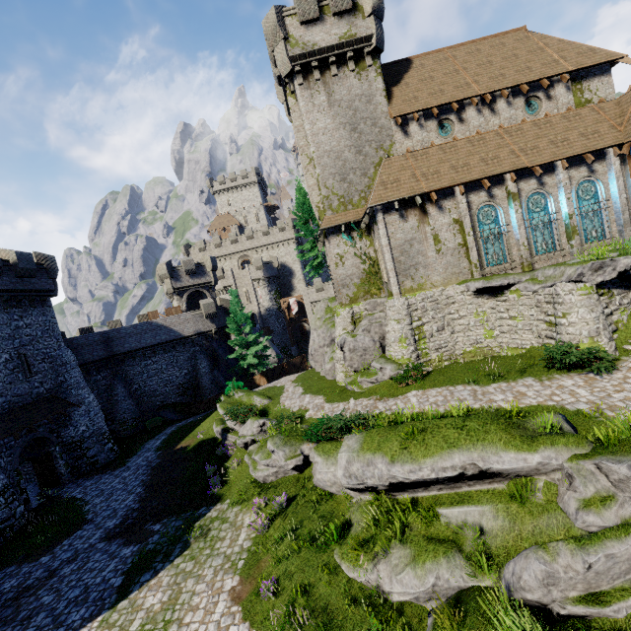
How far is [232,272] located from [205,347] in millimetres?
20709

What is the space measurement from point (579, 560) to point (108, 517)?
20.6 metres

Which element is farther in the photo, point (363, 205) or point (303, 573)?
point (363, 205)

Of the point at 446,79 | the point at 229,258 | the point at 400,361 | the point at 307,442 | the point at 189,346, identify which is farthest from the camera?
the point at 229,258

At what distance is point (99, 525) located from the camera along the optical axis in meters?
16.5

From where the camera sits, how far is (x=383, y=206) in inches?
753

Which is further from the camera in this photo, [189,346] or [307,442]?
[189,346]

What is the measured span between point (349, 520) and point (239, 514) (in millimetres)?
5496

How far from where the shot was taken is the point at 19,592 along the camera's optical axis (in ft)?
42.9

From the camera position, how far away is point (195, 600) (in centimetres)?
1019

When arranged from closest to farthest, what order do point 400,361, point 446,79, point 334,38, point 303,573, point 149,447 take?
point 303,573 → point 400,361 → point 334,38 → point 446,79 → point 149,447

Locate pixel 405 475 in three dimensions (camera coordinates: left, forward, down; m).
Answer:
(-2.68, 9.37, 4.76)

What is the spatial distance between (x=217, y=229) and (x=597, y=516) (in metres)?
70.5

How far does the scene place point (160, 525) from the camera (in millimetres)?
14648

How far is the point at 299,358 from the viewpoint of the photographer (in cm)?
3616

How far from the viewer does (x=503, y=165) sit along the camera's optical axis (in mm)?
18625

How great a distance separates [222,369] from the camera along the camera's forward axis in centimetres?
3591

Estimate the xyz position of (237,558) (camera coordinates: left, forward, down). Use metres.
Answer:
(2.86, 11.51, 8.86)

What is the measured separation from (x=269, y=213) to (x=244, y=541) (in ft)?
238

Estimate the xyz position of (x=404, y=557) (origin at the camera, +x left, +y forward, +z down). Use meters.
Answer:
(-2.46, 8.70, 6.67)

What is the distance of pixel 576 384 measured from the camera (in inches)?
487

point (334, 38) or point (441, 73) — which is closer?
point (334, 38)

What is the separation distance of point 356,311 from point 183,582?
1646 cm
